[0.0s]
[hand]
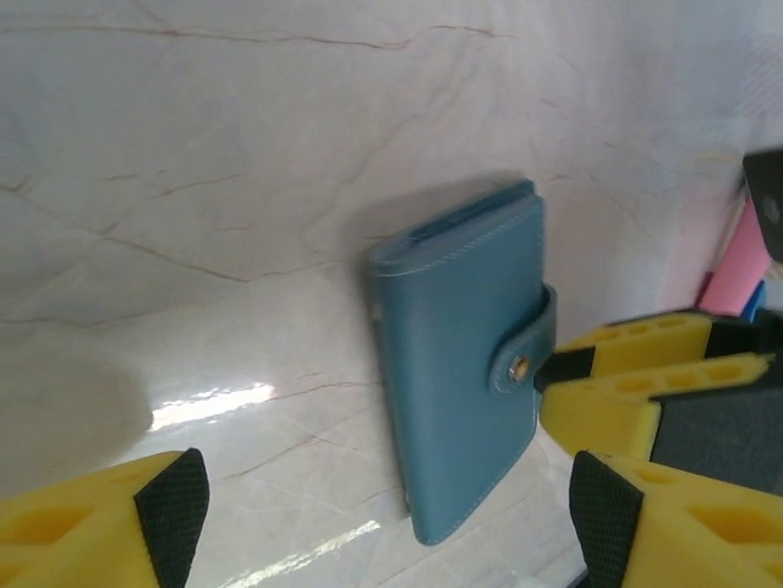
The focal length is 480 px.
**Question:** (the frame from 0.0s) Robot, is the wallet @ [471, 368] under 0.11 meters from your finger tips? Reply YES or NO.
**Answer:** YES

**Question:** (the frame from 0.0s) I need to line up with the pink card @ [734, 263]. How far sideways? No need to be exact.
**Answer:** right: 0.25 meters

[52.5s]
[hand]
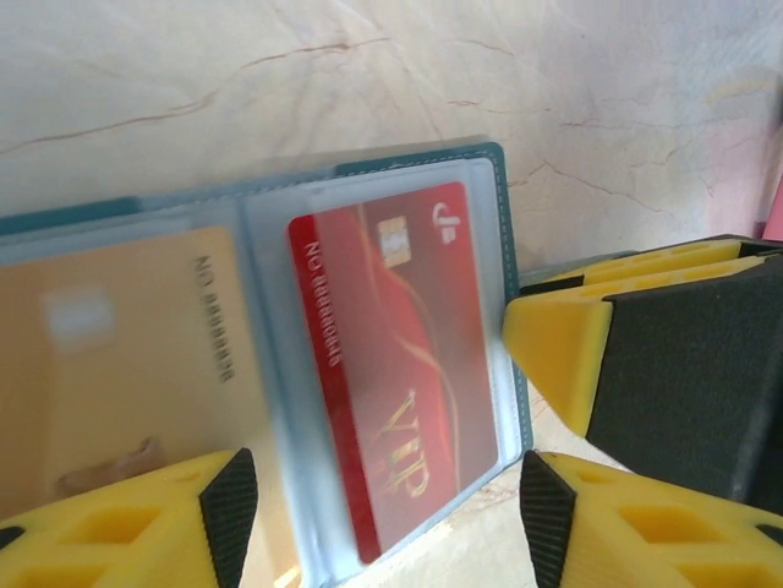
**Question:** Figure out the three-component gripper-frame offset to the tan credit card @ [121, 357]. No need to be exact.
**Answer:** left: 0.05 meters, up: 0.03 meters, forward: 0.00 meters

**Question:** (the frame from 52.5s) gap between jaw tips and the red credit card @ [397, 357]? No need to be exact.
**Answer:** 0.03 meters

